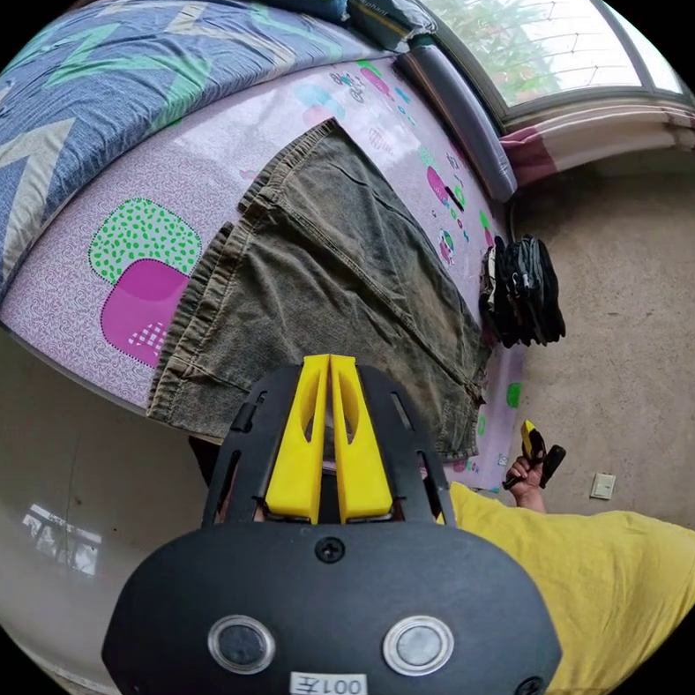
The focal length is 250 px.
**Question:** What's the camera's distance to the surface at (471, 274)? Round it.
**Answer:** Relative to the camera, the surface at (471, 274) sits at a depth of 37 in.

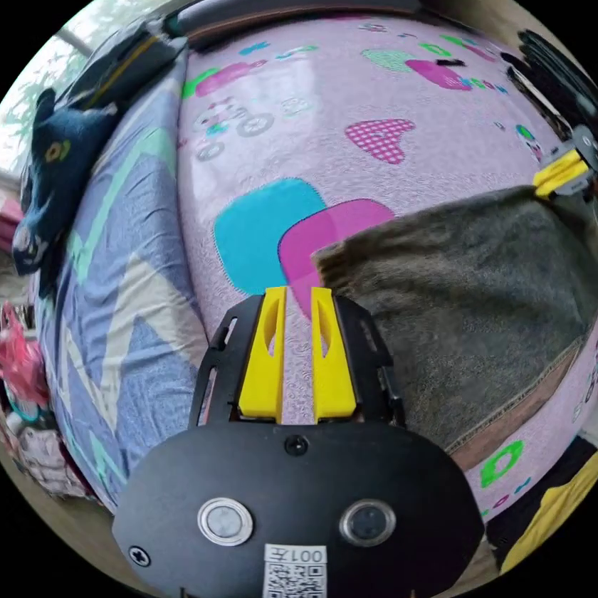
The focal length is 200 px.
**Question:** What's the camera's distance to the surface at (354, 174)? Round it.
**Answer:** Relative to the camera, the surface at (354, 174) sits at a depth of 8 in.

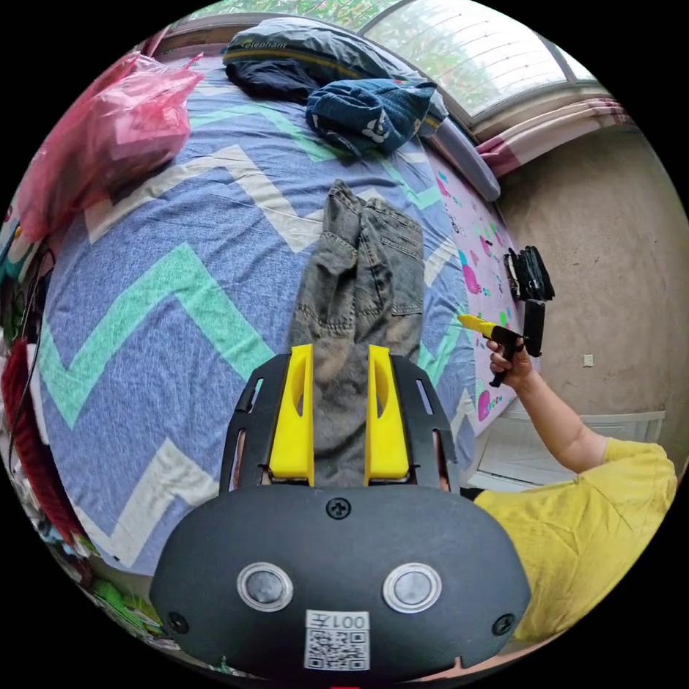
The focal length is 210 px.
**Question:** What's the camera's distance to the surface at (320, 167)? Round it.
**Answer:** Relative to the camera, the surface at (320, 167) sits at a depth of 14 in.

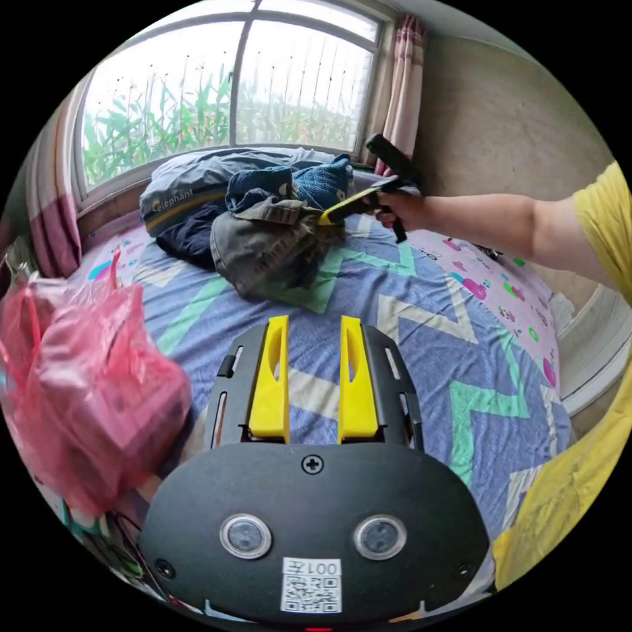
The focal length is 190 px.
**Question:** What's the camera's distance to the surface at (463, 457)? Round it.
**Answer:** Relative to the camera, the surface at (463, 457) sits at a depth of 8 in.

